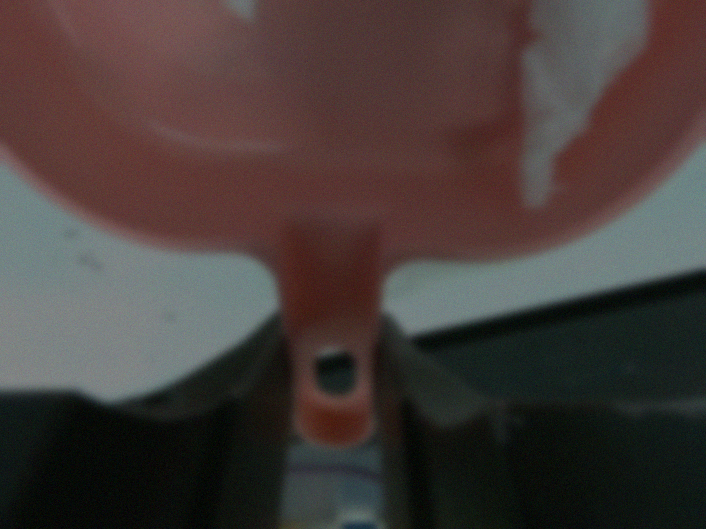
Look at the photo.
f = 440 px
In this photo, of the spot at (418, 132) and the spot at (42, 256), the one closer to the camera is the spot at (418, 132).
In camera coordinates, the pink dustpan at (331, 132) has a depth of one hundred nineteen millimetres.
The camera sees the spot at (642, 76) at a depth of eighty-nine millimetres.
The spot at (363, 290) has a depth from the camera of one hundred fourteen millimetres.
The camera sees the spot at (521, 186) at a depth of one hundred eight millimetres.
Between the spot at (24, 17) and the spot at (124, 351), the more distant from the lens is the spot at (124, 351).
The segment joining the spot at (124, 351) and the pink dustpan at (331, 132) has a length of one hundred seventy millimetres.
